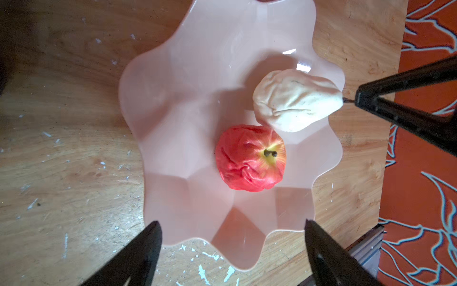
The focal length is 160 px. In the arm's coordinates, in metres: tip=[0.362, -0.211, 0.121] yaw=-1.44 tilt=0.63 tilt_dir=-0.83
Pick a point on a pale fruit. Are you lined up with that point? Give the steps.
Pale fruit: at (294, 99)
Going straight down, the gripper lands at: (190, 182)
Gap right in the picture ≈ 0.090 m
Gap up in the picture ≈ 0.077 m
Picture right, in the arm's axes = (cos(yaw), sin(yaw)) = (cos(-1.44), sin(-1.44)) = (0.130, -0.991)
Picture up, in the arm's axes = (-sin(yaw), cos(yaw)) = (0.991, 0.130)
Move = gap right · picture right + gap up · picture up = 0.090 · (0.130, -0.991) + 0.077 · (0.991, 0.130) = (0.088, -0.079) m
Goal = tip + move = (0.362, -0.211) + (0.088, -0.079) = (0.450, -0.290) m
Length of the move = √(0.088² + (-0.079)²) = 0.118 m
Lined up (within 0.02 m)? 0.118 ≥ 0.02, so no
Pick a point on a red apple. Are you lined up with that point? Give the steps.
Red apple: at (249, 159)
Going straight down, the gripper lands at: (190, 182)
Gap right in the picture ≈ 0.040 m
Gap up in the picture ≈ 0.027 m
Picture right, in the arm's axes = (cos(yaw), sin(yaw)) = (cos(-1.44), sin(-1.44)) = (0.130, -0.991)
Picture up, in the arm's axes = (-sin(yaw), cos(yaw)) = (0.991, 0.130)
Move = gap right · picture right + gap up · picture up = 0.040 · (0.130, -0.991) + 0.027 · (0.991, 0.130) = (0.032, -0.036) m
Goal = tip + move = (0.362, -0.211) + (0.032, -0.036) = (0.394, -0.247) m
Length of the move = √(0.032² + (-0.036)²) = 0.048 m
Lined up (within 0.02 m)? 0.048 ≥ 0.02, so no
